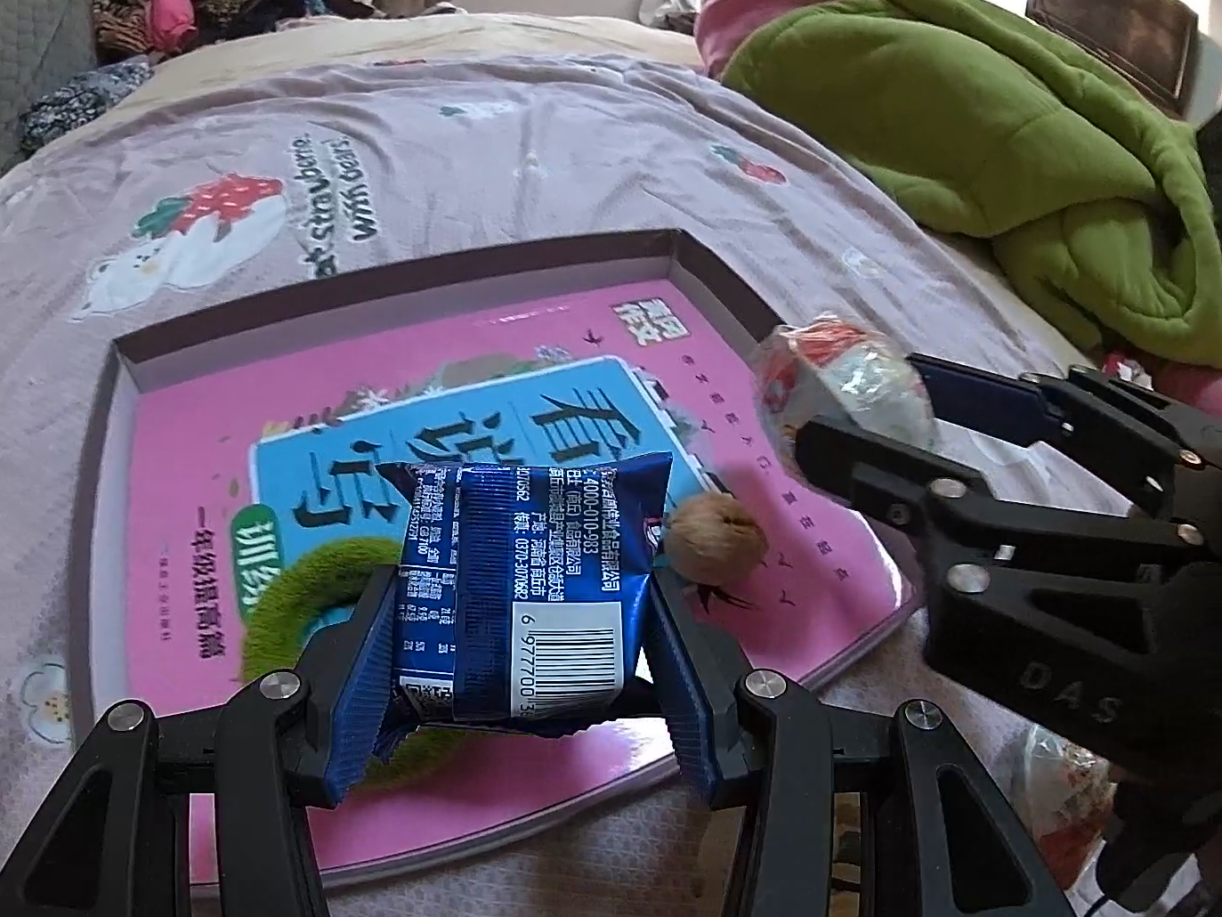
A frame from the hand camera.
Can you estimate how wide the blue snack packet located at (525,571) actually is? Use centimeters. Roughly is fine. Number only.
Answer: 5
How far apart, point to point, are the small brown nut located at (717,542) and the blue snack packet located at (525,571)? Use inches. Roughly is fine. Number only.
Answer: 3
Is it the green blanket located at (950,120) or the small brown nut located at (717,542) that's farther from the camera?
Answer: green blanket
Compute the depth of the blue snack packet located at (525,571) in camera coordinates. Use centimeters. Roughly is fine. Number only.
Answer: 11
